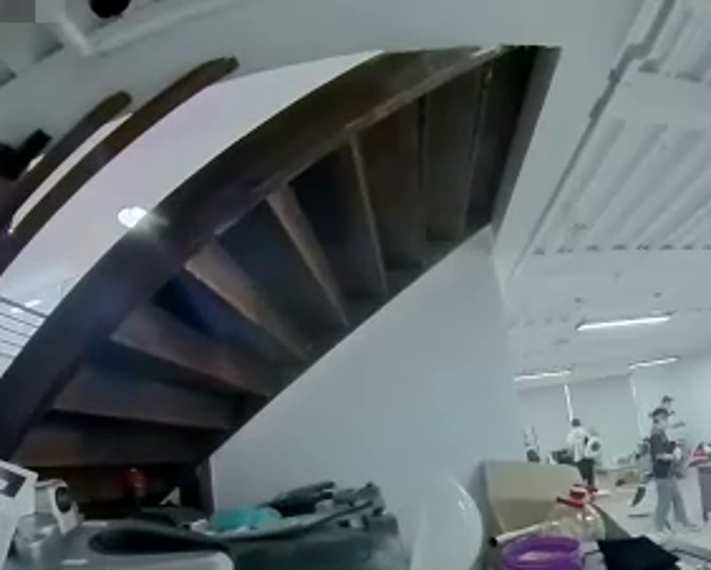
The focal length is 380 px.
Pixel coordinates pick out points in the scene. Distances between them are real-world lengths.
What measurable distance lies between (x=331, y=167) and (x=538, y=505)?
1.74 m

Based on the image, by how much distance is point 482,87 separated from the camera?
4.107 ft

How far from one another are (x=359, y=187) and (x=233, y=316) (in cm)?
61.4

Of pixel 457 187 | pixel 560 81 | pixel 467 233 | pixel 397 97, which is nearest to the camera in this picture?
pixel 397 97

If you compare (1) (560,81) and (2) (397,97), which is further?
(1) (560,81)

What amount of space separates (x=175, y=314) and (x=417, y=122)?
998 mm

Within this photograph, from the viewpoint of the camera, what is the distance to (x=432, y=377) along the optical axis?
1.99 m

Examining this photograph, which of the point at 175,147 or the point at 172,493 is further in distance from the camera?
the point at 172,493

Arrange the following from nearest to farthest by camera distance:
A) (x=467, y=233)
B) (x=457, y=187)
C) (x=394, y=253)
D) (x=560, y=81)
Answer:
(x=560, y=81)
(x=457, y=187)
(x=394, y=253)
(x=467, y=233)

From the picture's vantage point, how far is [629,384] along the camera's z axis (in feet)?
13.58

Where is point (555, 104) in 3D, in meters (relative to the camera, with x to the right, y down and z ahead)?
(0.689, -0.691, 1.271)

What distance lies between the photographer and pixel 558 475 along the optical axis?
1.65 meters

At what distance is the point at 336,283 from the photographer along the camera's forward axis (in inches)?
74.87

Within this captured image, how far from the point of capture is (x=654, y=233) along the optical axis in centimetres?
247.8

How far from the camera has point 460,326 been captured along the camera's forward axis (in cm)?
208.8

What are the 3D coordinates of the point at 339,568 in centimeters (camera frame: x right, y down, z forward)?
(-5.6, 59.2, 66.5)

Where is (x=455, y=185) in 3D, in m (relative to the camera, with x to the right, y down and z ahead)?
(0.442, -0.469, 1.748)

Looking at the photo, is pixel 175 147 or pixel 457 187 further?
pixel 457 187

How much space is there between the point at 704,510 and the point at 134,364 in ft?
17.63

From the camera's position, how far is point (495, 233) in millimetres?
2192

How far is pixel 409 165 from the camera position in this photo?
1.41 m

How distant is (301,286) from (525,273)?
1.96m

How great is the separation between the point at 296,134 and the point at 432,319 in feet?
4.44
